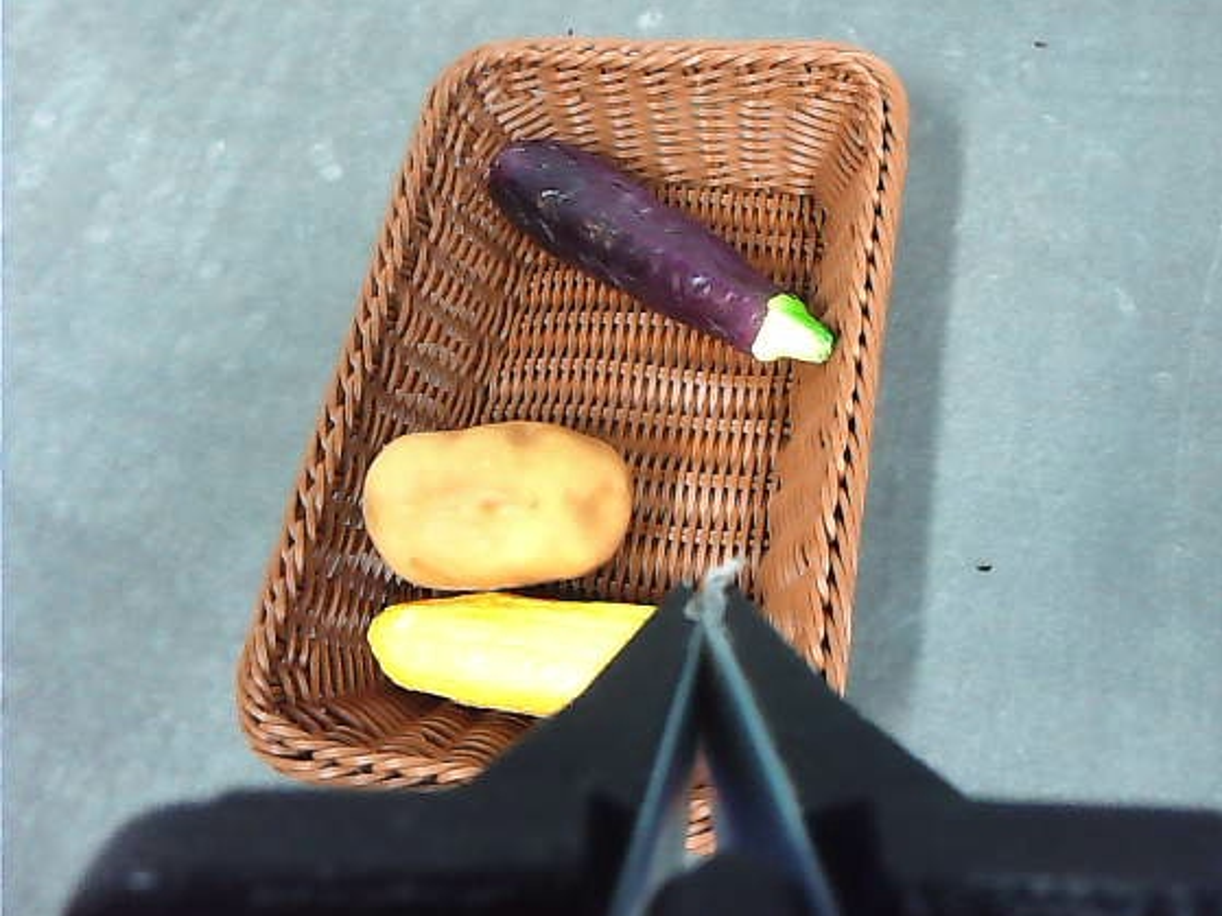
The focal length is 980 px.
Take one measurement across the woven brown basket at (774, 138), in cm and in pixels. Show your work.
Actual size ≈ 19.4 cm
Opposite edges: (330, 384), (869, 447)
Size in the image = √((869 - 330)² + (447 - 384)²) = 543 px
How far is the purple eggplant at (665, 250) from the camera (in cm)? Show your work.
Actual size ≈ 3.7 cm
Opposite edges: (638, 296), (688, 214)
Size in the image = √((688 - 638)² + (296 - 214)²) = 96 px
Distance from the camera = focal length · actual size / size in the image = 980 · 3.7 / 96 = 37.8 cm
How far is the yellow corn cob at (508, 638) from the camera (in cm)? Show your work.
Actual size ≈ 3.6 cm
Opposite edges: (502, 709), (512, 595)
Size in the image = √((512 - 502)² + (709 - 595)²) = 114 px
Distance from the camera = focal length · actual size / size in the image = 980 · 3.6 / 114 = 30.9 cm
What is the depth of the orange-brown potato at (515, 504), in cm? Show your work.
Actual size ≈ 8.8 cm
Opposite edges: (366, 514), (630, 497)
Size in the image = √((630 - 366)² + (514 - 497)²) = 265 px
Distance from the camera = focal length · actual size / size in the image = 980 · 8.8 / 265 = 32.5 cm
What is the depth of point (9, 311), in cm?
46.4
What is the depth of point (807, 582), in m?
0.308
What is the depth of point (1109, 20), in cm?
44.6
